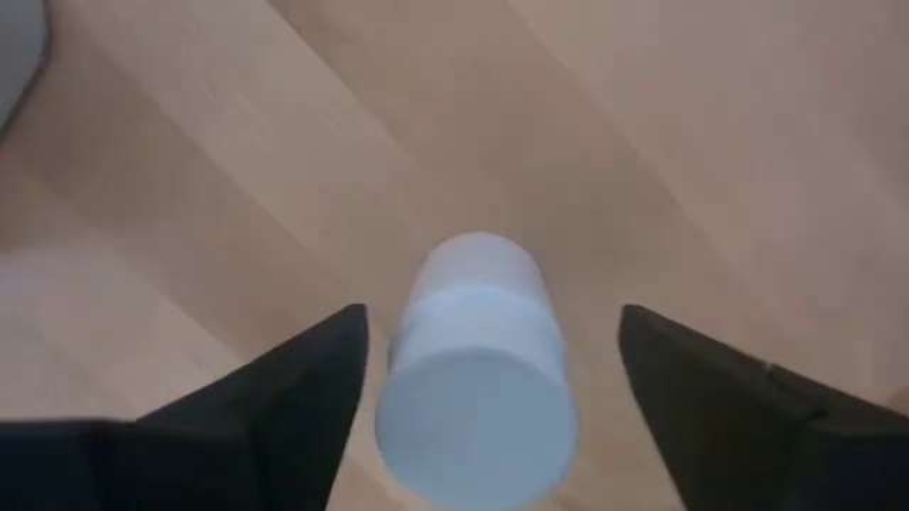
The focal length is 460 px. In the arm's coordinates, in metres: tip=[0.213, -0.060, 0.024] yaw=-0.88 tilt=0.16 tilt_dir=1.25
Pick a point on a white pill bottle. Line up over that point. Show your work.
White pill bottle: pixel (476, 372)
Spot straight below the gripper: (498, 333)
Error right in the image ≈ -0.004 m
Error up in the image ≈ 0.005 m (measured parallel to the ground, though from here the point appears below the landing spot)
Image right, in the arm's axes = (cos(yaw), sin(yaw)) = (cos(-0.88), sin(-0.88)) = (0.637, -0.771)
Image up, in the arm's axes = (-sin(yaw), cos(yaw)) = (0.771, 0.637)
Move = error right × image right + error up × image up = -0.004 × (0.637, -0.771) + 0.005 × (0.771, 0.637) = (0.001, 0.006) m
Goal = tip + move = (0.213, -0.060) + (0.001, 0.006) = (0.214, -0.054) m
Length of the move = √(0.001² + 0.006²) = 0.006 m
Lined up to begin with (within 0.02 m)? 0.006 < 0.02, so yes
